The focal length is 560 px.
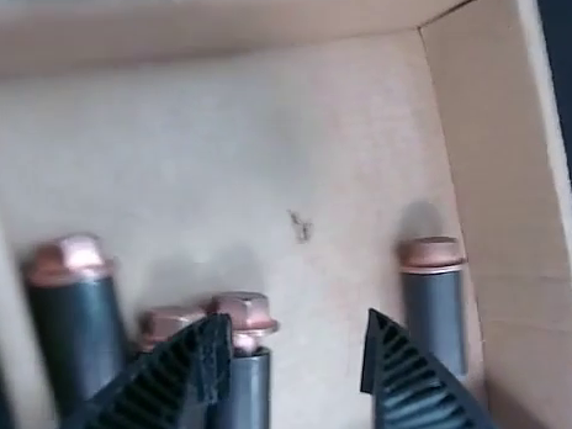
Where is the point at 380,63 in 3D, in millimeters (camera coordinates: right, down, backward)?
(36, -57, -216)

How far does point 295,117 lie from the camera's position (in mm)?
197

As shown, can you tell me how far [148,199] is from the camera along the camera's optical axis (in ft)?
0.562

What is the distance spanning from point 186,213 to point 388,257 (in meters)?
0.082

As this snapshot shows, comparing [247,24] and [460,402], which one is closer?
[460,402]

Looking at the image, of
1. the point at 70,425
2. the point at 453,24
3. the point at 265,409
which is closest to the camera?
the point at 70,425

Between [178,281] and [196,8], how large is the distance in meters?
0.081

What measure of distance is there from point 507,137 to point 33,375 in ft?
0.568

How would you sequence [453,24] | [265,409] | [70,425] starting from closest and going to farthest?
1. [70,425]
2. [265,409]
3. [453,24]

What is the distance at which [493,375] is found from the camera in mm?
236

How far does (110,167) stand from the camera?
0.545 ft

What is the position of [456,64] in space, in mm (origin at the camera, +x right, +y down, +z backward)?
(64, -56, -216)

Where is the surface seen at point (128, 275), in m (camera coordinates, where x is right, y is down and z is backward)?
(-0.048, 0.018, -0.167)

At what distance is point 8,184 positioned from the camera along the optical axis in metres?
0.153

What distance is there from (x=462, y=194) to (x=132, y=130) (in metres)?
0.133

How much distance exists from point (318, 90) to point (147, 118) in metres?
0.064

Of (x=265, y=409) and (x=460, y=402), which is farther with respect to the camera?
(x=265, y=409)

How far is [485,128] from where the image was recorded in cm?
21.4

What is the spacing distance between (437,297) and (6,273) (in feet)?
0.482

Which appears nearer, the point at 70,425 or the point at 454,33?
the point at 70,425

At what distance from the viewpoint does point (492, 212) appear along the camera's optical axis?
0.220 m

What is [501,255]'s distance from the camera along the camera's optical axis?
0.727 feet

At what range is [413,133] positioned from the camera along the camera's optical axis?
0.730ft
